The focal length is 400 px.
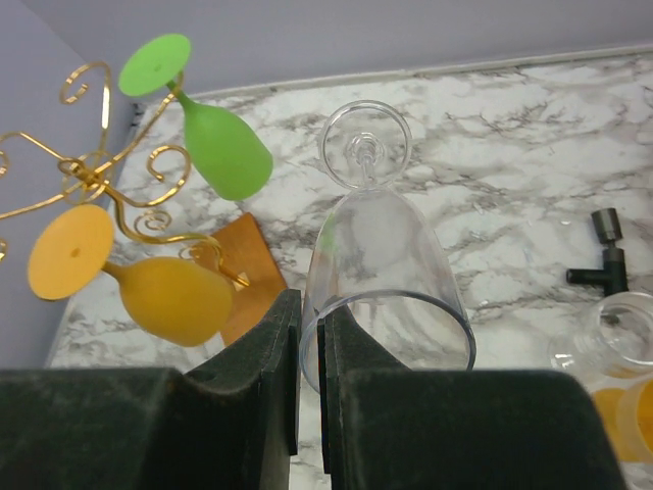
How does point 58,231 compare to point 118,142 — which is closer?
point 58,231

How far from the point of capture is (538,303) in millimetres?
508

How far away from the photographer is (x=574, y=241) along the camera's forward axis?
52.3 centimetres

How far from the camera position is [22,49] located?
0.70 metres

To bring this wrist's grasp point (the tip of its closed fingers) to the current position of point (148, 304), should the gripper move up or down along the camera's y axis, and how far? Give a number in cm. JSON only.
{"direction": "down", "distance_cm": 3.1}

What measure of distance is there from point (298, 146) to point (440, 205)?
0.28m

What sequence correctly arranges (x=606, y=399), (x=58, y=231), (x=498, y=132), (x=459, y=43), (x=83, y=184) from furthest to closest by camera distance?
(x=459, y=43)
(x=498, y=132)
(x=606, y=399)
(x=83, y=184)
(x=58, y=231)

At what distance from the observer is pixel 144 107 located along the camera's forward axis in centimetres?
90.5

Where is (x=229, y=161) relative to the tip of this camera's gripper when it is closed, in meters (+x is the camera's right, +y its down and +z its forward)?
(-0.101, -0.111, 0.281)

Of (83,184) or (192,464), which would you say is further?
(83,184)

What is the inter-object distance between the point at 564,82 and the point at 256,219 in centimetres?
53.6

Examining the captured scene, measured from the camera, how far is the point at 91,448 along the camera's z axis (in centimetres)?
3.0

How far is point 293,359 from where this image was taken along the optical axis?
115mm

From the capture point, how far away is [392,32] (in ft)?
2.15

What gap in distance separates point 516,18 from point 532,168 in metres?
0.23

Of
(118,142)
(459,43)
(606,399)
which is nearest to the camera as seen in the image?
(606,399)

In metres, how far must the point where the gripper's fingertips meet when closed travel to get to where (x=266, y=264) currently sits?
0.48

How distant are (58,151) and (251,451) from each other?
0.90 metres

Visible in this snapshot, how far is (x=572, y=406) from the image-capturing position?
0.03m

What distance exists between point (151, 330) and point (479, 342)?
38.7 cm

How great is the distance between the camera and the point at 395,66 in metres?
0.72

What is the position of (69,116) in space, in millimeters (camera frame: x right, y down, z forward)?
(-515, -258, 786)

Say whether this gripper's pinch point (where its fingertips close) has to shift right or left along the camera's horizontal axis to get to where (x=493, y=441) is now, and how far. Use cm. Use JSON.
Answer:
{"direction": "right", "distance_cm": 1.9}

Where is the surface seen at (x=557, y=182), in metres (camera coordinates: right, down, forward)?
(0.321, -0.091, 0.559)

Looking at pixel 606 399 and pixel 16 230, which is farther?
pixel 16 230

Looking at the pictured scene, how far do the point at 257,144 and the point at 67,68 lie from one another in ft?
1.95

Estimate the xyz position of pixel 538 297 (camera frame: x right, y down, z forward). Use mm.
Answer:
(268, 65, 511)
